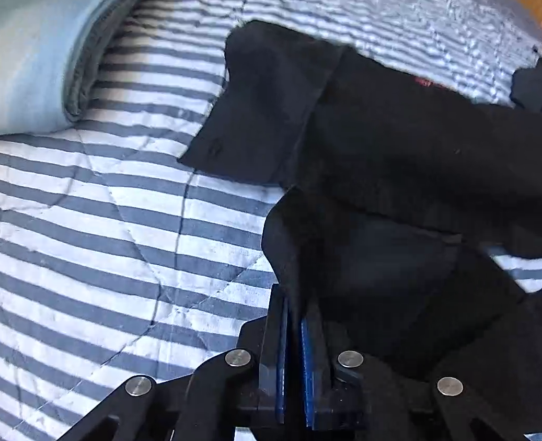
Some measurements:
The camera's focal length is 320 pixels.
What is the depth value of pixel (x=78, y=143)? It's roughly 212 mm from the lens.
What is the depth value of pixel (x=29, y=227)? It's roughly 180 mm from the lens.
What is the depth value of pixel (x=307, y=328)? It's roughly 93 mm from the lens.
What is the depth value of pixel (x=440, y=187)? It's roughly 213 mm from the lens.
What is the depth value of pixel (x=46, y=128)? It's roughly 206 mm from the lens.
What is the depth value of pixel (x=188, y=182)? It's roughly 212 mm from the lens.
